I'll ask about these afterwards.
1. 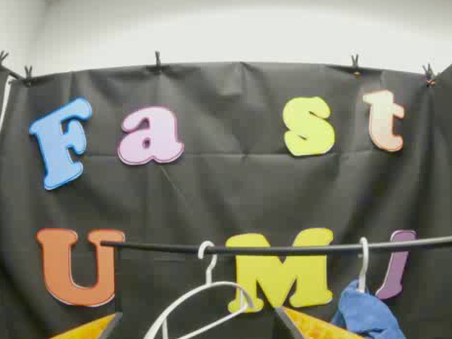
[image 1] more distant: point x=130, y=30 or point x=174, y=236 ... Point x=130, y=30.
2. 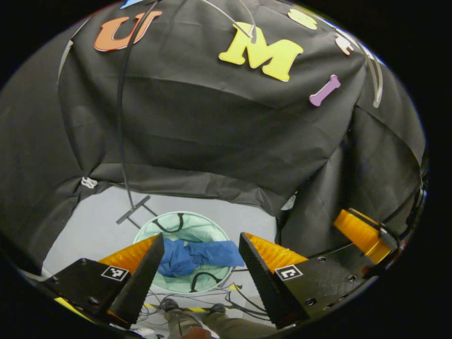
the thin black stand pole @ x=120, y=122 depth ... 40.9 cm.
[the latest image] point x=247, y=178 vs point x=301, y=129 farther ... Point x=247, y=178.
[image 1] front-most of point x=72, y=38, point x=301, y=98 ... Point x=301, y=98.
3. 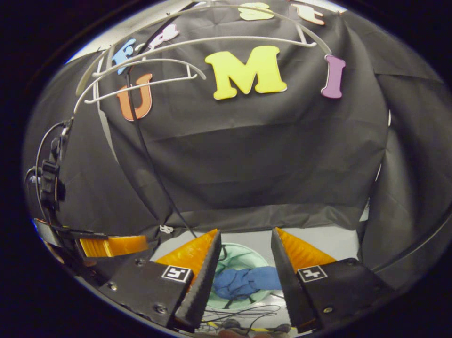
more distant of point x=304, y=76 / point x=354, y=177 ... Point x=354, y=177.
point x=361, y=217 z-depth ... 66.6 cm.
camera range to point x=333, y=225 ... 88.5 cm.
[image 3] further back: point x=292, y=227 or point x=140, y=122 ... Point x=292, y=227.
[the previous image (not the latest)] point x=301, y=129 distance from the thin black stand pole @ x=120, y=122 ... 84.3 cm.
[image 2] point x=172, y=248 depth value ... 50.4 cm.
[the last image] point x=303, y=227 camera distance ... 101.8 cm.
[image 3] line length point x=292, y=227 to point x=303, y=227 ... 8.9 cm.
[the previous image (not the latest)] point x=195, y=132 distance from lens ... 70.1 cm.
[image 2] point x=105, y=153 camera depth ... 69.1 cm.
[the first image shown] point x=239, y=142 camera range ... 98.5 cm.
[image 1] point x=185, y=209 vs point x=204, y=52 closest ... Point x=185, y=209.
